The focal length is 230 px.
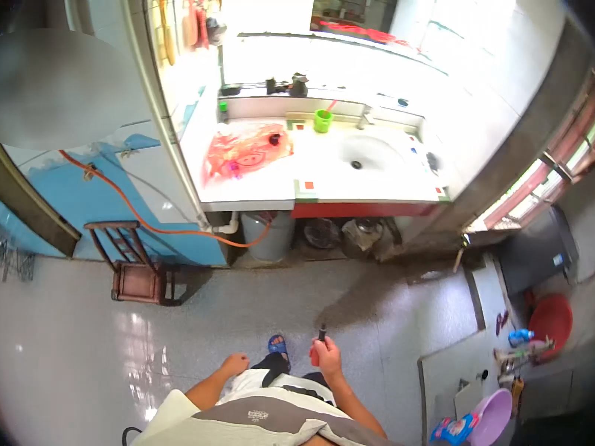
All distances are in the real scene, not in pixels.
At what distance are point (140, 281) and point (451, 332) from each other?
6.833ft

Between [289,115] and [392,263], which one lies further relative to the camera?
[392,263]

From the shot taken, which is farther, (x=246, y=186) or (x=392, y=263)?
(x=392, y=263)

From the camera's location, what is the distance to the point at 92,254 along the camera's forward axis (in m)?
0.919

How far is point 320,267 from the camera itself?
1.457m

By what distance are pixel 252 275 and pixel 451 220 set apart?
1.275m

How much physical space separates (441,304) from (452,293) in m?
0.166

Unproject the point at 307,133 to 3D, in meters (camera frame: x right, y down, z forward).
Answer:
(0.048, -0.423, 1.020)

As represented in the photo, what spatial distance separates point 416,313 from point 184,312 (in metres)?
1.544

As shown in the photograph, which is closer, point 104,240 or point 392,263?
point 104,240

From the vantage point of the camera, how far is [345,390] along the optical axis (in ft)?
1.397

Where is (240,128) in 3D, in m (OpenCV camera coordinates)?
(-0.236, -0.394, 0.874)

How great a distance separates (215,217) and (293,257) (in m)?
0.614

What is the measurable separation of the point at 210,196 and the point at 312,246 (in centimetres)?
76.0

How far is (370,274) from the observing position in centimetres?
149.8

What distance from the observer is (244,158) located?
2.817ft

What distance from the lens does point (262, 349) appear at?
1.176 meters

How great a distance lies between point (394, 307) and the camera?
4.545 feet

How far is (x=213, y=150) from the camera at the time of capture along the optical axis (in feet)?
2.620

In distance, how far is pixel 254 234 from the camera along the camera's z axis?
3.850ft

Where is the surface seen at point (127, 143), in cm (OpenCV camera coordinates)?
(-48.8, -23.3, 49.6)
